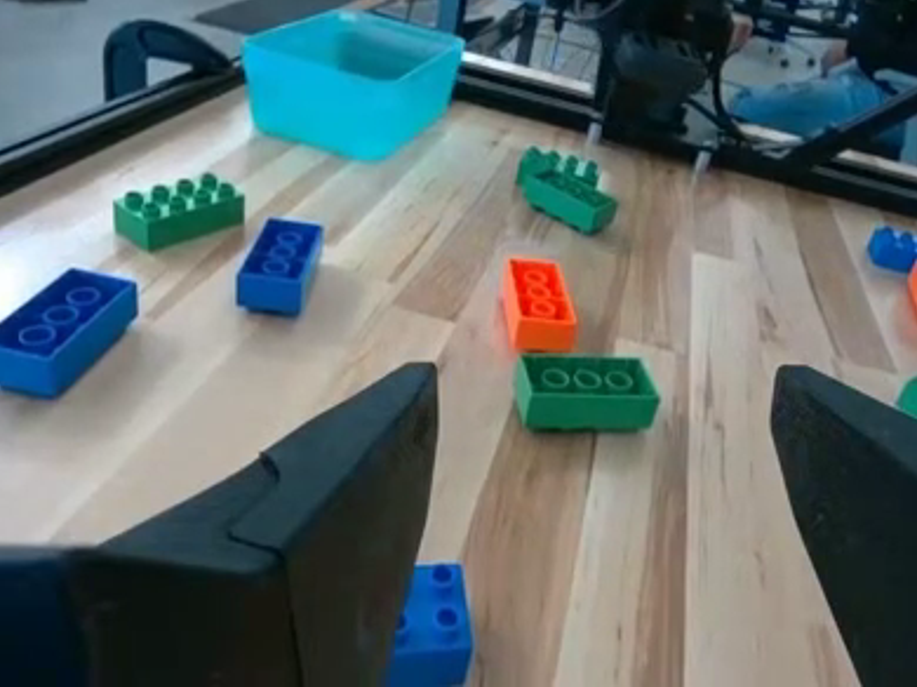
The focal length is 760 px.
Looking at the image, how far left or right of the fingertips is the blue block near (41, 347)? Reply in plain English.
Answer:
21.9 cm left to line up with the blue block near (41, 347).
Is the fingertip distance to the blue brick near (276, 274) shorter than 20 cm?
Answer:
Nope.
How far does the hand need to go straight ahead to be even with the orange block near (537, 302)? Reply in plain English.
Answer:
The orange block near (537, 302): 28.9 cm.
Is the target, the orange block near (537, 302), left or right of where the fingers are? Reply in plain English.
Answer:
Left!
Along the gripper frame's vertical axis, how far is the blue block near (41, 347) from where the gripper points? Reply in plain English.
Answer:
In the gripper's frame, the vertical correction needed to align with the blue block near (41, 347) is 7.9 cm down.
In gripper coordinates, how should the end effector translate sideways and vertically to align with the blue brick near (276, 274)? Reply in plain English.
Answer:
The sideways and vertical offset from the gripper's axis to the blue brick near (276, 274) is 15.1 cm left and 7.9 cm down.
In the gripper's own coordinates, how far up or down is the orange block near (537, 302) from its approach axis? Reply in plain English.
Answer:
In the gripper frame, the vertical correction needed to align with the orange block near (537, 302) is 10.3 cm down.
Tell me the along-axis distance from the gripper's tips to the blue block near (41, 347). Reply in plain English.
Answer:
Around 18.2 cm to go.
